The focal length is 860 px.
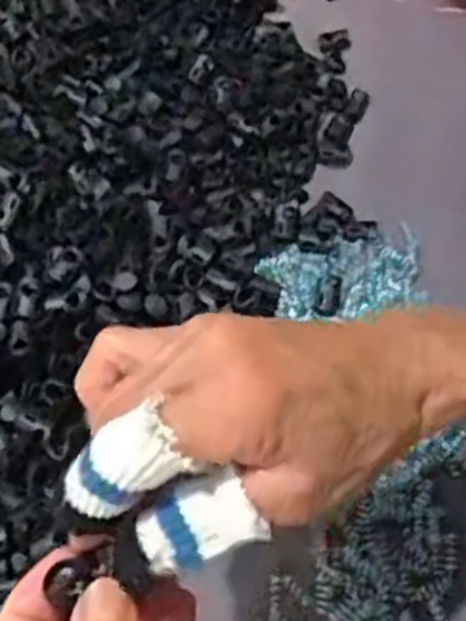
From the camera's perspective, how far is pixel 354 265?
47.5cm

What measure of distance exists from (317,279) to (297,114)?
0.120 metres

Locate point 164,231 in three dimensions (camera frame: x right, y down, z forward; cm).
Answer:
(-3.5, -4.1, 45.3)

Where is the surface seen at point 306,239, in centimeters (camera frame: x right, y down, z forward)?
(4.1, -4.0, 47.4)

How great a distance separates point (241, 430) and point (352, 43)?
1.280ft

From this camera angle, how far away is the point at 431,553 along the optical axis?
0.403 metres

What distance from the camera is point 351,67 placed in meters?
0.558

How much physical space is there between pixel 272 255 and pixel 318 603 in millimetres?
182

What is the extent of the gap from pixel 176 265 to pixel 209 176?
0.222ft

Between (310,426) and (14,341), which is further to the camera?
(14,341)

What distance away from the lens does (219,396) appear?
24.4 cm

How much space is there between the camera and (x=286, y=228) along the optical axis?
474mm

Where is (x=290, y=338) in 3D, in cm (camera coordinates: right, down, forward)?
(1.8, 0.8, 25.9)

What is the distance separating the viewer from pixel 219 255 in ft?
1.480

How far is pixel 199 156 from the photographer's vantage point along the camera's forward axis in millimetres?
487

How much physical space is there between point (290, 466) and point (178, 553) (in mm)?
41

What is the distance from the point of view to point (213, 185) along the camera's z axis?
1.594 feet

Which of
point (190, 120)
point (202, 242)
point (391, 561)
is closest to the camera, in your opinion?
point (391, 561)

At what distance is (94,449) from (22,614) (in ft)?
0.189

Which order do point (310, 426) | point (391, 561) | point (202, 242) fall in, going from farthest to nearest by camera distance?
1. point (202, 242)
2. point (391, 561)
3. point (310, 426)

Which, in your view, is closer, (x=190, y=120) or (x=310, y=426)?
(x=310, y=426)

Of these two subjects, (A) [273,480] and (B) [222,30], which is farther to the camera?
(B) [222,30]

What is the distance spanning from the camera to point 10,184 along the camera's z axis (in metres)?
0.458
